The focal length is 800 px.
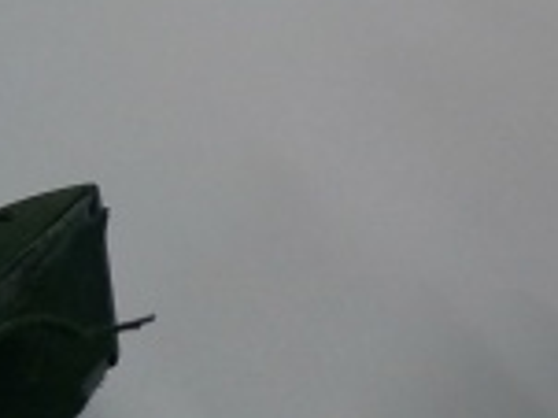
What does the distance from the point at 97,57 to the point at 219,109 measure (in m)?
0.04

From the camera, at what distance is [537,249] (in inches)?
5.87

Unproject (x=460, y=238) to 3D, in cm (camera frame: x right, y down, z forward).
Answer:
(3.6, 0.6, 15.4)

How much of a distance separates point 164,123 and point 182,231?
28 millimetres

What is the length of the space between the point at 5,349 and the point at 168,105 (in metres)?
0.12

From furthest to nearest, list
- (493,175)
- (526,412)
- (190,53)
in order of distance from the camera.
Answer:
(190,53)
(493,175)
(526,412)

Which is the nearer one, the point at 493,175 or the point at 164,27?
the point at 493,175

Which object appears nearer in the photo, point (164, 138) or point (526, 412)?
point (526, 412)

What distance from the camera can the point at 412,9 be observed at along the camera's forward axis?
18.5 cm

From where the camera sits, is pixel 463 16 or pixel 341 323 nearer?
pixel 341 323

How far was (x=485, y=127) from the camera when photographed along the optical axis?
0.541 ft

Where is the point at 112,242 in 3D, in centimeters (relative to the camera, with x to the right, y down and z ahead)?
(-3.3, 0.7, 17.1)

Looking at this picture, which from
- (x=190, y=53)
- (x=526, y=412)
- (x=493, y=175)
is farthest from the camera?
(x=190, y=53)

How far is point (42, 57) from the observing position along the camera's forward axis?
19.9 centimetres

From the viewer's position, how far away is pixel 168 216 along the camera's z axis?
17.1 centimetres

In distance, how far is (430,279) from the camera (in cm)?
15.1

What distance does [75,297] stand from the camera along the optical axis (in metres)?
0.09

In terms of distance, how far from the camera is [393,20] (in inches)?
7.26

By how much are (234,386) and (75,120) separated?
74mm

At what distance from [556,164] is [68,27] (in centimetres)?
12.1

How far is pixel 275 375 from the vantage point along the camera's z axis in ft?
0.49

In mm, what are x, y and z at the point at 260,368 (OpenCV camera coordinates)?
(-3, 29, 151)

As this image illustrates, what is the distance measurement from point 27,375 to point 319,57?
0.12 meters
